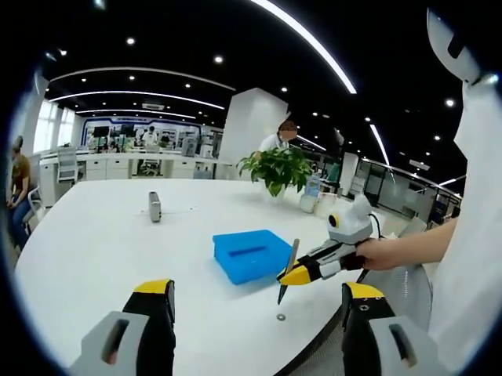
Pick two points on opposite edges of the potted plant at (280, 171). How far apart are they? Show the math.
Actual size ≈ 33.1 cm
Edges: (251, 177), (310, 166)
Apparent size = √((310 − 251)² + (177 − 166)²) = 60 px
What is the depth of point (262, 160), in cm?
82.8
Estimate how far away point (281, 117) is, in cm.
336.0
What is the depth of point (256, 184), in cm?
137.3
